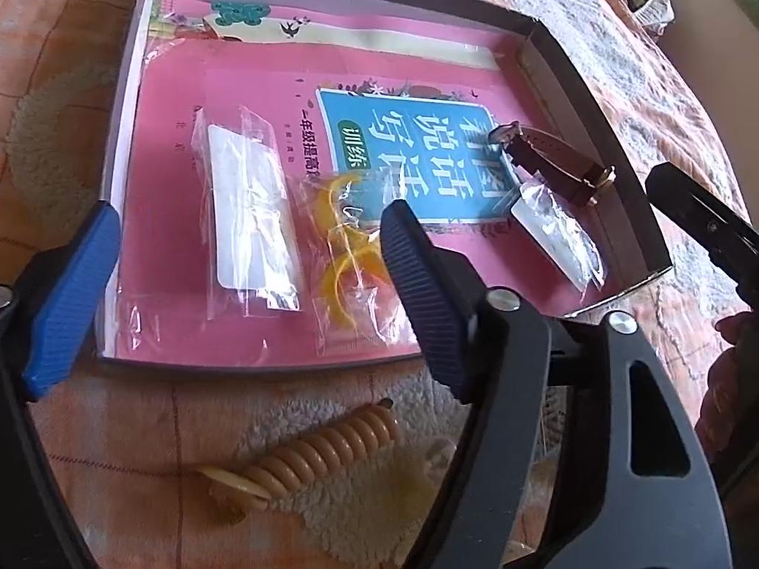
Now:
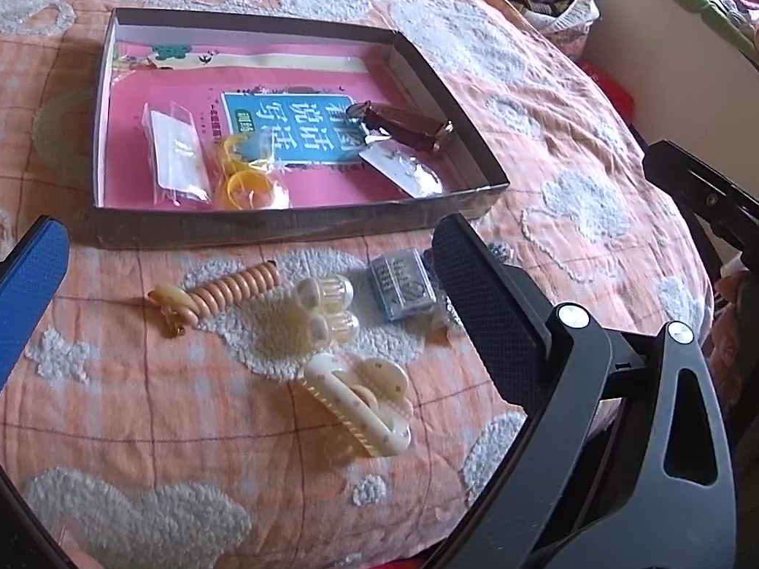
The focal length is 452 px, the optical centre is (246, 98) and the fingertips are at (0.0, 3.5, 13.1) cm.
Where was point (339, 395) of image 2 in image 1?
out of view
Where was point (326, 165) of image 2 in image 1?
[466, 226]
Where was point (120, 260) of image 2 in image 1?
[141, 400]
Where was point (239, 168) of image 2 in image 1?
[353, 244]
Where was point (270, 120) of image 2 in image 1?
[390, 143]
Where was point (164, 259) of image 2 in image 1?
[217, 399]
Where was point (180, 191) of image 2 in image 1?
[256, 293]
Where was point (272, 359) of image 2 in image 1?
[367, 541]
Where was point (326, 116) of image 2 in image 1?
[462, 140]
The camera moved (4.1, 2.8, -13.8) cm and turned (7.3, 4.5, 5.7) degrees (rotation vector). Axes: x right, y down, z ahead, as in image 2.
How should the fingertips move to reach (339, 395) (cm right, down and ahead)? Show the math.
In image 1: out of view, so can't triangulate
Depth by eye ≈ 19.1 cm
Right of the camera ≈ 4.7 cm
Down from the camera ≈ 15.3 cm
Offset = (right, down, depth) − fingertips = (4.7, 15.3, 19.1) − (0.0, 3.5, 13.1) = (4.7, 11.8, 6.0) cm
Would closing now pinch that exact spot? no
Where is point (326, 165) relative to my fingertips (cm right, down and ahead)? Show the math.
In image 1: (466, 226)
Lens distortion: too large to triangulate
Depth by eye ≈ 34.0 cm
Right of the camera ≈ 6.1 cm
Down from the camera ≈ 5.2 cm
Offset = (right, down, depth) − fingertips = (6.1, 5.2, 34.0) − (0.0, 3.5, 13.1) = (6.1, 1.7, 20.9) cm
Would closing now pinch that exact spot? no
